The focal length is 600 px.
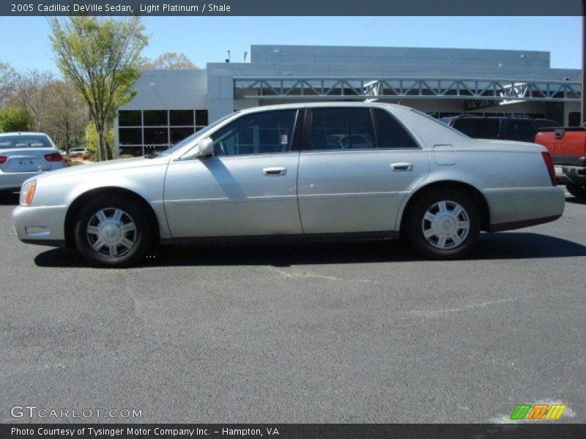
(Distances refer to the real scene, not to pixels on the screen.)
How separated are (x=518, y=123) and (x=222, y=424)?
15190mm

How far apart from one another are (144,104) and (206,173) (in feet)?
81.2

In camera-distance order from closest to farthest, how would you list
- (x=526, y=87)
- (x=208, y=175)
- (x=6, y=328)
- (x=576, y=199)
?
(x=6, y=328) → (x=208, y=175) → (x=576, y=199) → (x=526, y=87)

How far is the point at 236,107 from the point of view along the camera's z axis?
2933cm

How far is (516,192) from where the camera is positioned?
6367 mm

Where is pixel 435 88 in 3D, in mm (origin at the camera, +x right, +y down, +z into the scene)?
(6931, -6361, 29297)

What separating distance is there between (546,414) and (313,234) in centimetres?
343

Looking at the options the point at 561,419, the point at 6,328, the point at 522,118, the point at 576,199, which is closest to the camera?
the point at 561,419

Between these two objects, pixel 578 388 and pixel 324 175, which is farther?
pixel 324 175

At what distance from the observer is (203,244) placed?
7.29 metres

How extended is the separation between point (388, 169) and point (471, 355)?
272cm

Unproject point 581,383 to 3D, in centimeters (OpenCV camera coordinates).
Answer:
(167, 95, 348)

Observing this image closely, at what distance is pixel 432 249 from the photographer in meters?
6.32

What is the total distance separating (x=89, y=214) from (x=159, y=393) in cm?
319

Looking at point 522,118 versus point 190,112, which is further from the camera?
point 190,112

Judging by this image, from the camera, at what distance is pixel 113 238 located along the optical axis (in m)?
6.11

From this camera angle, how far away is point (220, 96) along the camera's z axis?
27469mm

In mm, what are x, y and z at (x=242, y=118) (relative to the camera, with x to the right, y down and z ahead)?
(-537, -1063, 6355)

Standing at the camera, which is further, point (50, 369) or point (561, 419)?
point (50, 369)

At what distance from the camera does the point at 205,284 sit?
5539 mm

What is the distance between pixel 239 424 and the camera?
305 centimetres

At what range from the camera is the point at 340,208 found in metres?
6.17

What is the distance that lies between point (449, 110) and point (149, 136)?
15508 millimetres
